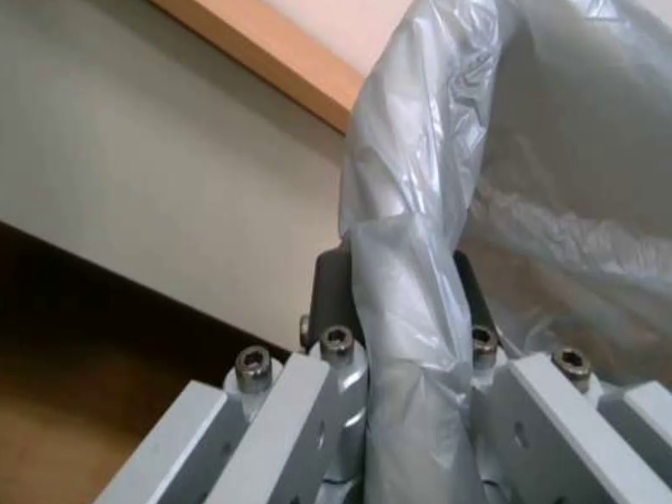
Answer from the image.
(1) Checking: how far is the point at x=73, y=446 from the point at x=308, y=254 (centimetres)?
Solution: Approximately 32.0 cm
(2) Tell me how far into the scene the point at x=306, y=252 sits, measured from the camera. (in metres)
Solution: Approximately 0.316 m
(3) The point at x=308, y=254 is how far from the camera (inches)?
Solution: Approximately 12.5 in
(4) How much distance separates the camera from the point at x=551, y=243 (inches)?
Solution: Approximately 7.4 in
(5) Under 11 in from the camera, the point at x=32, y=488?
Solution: Nope
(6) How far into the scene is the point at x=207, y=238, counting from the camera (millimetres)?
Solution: Approximately 298 mm
